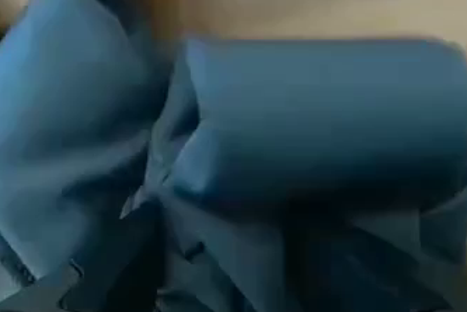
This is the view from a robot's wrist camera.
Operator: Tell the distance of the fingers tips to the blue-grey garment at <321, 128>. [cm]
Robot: Around 4.0 cm
